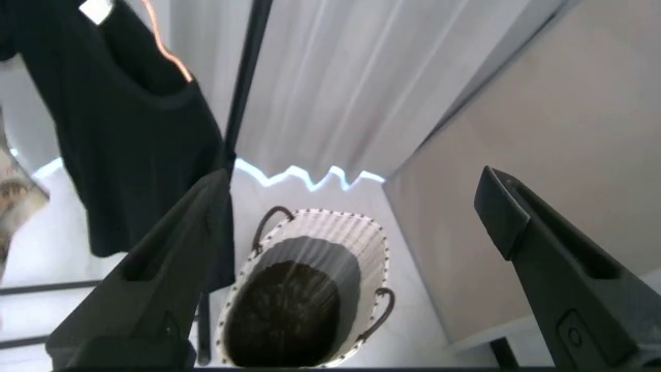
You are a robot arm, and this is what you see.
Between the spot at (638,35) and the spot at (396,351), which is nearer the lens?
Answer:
spot at (638,35)
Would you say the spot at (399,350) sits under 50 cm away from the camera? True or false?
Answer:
False
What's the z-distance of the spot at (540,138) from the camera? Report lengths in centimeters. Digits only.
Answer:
105.1
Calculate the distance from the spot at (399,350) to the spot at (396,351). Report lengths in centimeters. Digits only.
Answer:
1.3
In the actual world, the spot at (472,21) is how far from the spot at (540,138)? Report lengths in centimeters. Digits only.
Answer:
42.5
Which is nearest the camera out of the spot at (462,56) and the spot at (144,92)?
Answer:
spot at (144,92)
